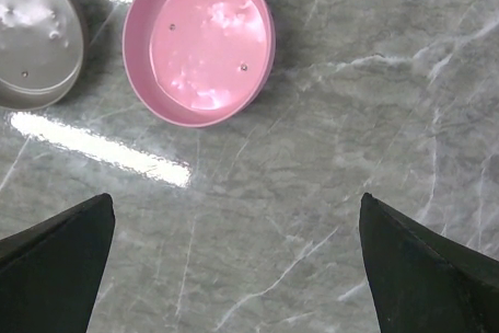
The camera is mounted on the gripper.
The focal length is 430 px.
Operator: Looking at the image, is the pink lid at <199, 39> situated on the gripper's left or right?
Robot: left
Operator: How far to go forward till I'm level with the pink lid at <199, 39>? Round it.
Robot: 18 centimeters
